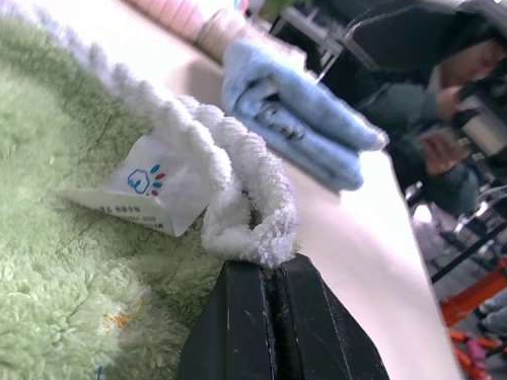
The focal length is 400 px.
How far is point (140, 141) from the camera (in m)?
0.123
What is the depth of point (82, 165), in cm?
11.9
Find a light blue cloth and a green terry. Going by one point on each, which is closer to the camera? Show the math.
Light blue cloth: at (302, 122), depth ≈ 36.2 cm
Green terry: at (18, 277), depth ≈ 8.4 cm
Depths: 8.4 < 36.2
Answer: green terry
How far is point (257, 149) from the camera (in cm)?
10.3
